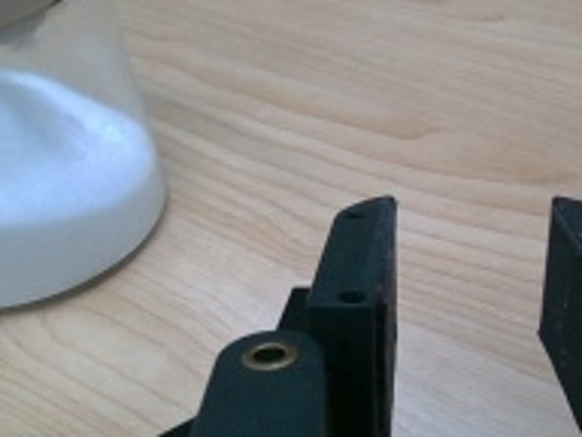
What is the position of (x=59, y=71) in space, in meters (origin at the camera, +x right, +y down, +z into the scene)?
(-0.051, -0.033, 0.161)

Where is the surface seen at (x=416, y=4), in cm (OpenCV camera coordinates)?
(6.0, -10.2, 30.9)

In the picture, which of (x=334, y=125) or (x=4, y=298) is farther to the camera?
(x=334, y=125)

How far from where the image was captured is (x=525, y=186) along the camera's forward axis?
0.677ft

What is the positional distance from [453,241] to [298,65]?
0.12m

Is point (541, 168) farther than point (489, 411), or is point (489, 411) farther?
point (541, 168)

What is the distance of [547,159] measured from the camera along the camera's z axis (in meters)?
0.22

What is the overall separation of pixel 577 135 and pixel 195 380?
155 millimetres

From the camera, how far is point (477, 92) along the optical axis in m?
0.25

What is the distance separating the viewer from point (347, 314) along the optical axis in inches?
2.91

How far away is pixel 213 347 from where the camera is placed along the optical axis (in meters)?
0.17

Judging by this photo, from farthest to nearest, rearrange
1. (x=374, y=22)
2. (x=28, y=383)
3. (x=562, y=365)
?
1. (x=374, y=22)
2. (x=28, y=383)
3. (x=562, y=365)

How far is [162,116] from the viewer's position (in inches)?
10.10

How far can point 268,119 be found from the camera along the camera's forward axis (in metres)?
0.25

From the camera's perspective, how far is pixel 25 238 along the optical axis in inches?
6.97

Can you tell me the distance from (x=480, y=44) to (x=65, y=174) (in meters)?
0.18

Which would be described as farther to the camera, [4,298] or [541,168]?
[541,168]

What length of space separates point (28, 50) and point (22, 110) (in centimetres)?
1.4

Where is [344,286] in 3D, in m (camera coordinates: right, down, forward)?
(0.007, 0.008, 0.078)

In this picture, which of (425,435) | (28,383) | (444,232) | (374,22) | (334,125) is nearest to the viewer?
(425,435)

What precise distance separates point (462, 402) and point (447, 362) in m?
0.01

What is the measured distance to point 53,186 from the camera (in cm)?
17.5
